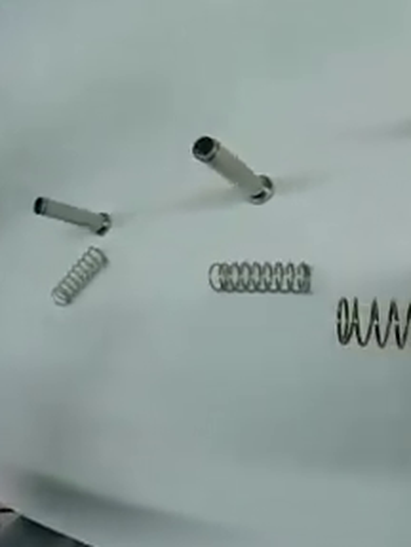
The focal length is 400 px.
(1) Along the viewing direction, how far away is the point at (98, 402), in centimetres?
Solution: 26
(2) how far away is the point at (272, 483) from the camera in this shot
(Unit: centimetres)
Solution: 19
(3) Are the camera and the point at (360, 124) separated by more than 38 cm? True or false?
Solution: False
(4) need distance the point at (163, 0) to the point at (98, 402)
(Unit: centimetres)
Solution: 35
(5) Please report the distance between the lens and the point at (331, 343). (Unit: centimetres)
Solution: 18
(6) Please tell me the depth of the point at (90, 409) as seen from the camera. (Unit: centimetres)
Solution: 27
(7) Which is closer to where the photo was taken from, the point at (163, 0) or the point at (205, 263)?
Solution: point at (205, 263)
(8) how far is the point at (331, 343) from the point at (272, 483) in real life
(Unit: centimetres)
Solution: 8
